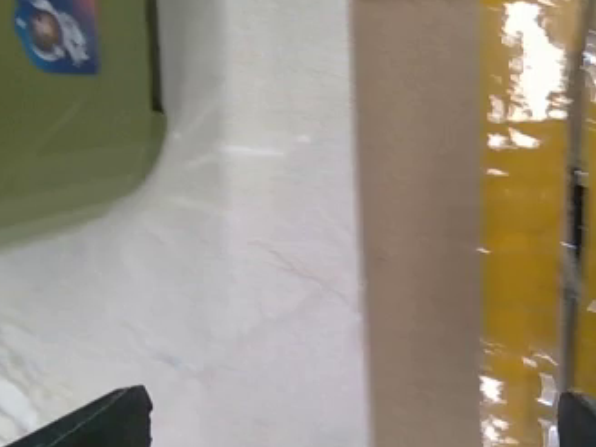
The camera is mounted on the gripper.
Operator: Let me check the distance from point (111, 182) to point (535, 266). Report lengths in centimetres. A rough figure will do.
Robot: 22
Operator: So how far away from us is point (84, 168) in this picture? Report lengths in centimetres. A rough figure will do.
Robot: 31
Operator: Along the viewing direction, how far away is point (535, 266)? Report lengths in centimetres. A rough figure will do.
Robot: 17
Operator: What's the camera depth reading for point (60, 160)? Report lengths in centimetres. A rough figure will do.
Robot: 30
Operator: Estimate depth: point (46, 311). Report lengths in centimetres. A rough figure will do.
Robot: 43
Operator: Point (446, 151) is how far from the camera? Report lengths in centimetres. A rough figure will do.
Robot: 17
